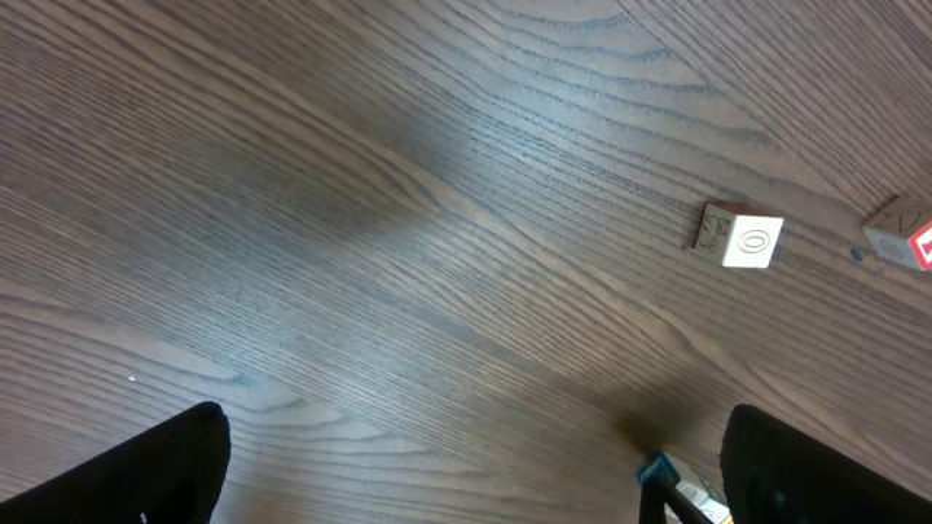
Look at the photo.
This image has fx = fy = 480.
Robot self-check: advance 30 centimetres in gripper direction; still short of the oval drawing located at (755, 239)? True or false?
false
Is the oval drawing located at (755, 239) located at the right of the gripper, in this picture? True or false?
true
